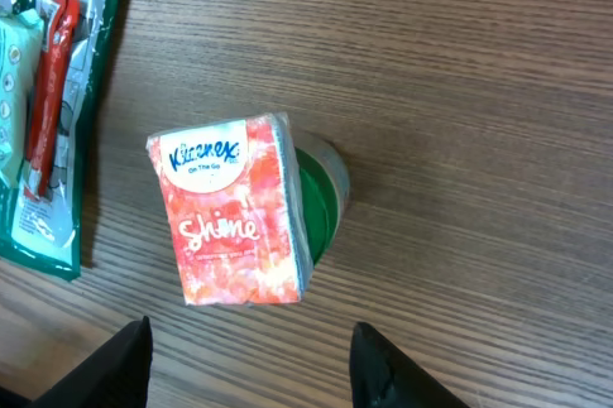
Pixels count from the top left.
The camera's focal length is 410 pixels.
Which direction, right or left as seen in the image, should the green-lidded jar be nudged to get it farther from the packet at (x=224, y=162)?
right
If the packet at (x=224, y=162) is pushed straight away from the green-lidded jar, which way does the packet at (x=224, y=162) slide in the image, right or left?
left
